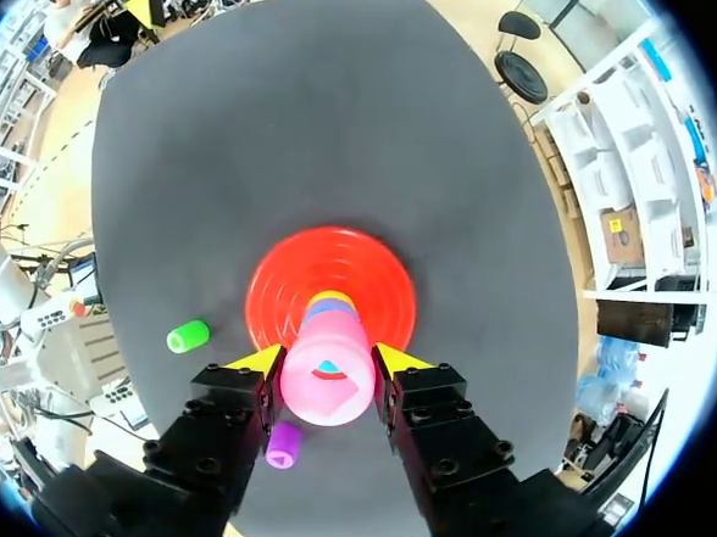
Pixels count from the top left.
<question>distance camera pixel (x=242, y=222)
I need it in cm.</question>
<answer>about 25.6 cm</answer>
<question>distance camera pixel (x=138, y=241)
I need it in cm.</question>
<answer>about 24.0 cm</answer>
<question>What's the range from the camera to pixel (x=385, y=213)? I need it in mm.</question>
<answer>about 271 mm</answer>
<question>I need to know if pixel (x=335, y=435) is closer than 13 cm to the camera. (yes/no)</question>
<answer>no</answer>
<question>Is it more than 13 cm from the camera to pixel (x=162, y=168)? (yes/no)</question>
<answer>yes</answer>
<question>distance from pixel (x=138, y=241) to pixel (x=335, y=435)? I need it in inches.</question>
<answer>about 13.7 in</answer>
